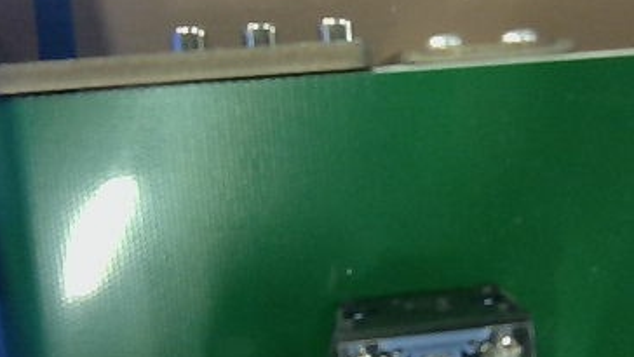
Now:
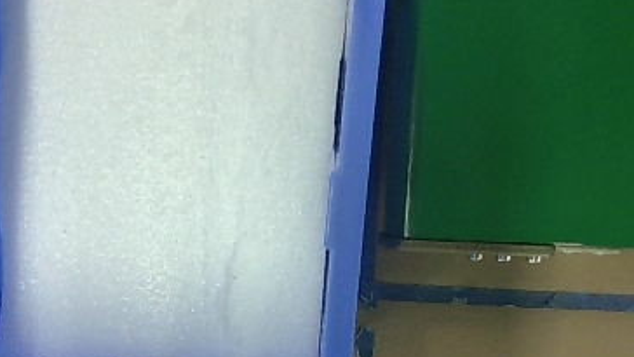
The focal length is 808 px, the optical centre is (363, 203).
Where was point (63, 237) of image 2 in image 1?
out of view
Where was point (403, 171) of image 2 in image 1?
out of view
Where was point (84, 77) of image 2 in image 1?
out of view
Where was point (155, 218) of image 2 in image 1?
out of view
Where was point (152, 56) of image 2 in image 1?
out of view
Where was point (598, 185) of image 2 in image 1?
out of view
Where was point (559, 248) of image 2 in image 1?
out of view
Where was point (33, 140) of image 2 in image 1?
out of view
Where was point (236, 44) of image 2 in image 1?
out of view
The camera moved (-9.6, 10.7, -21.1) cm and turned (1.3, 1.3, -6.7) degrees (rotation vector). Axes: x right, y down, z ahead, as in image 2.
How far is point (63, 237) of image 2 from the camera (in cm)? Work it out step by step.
In image 1: out of view, so can't triangulate
Depth: about 40.7 cm
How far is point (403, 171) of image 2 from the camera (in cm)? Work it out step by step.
In image 1: out of view, so can't triangulate
Depth: about 37.1 cm
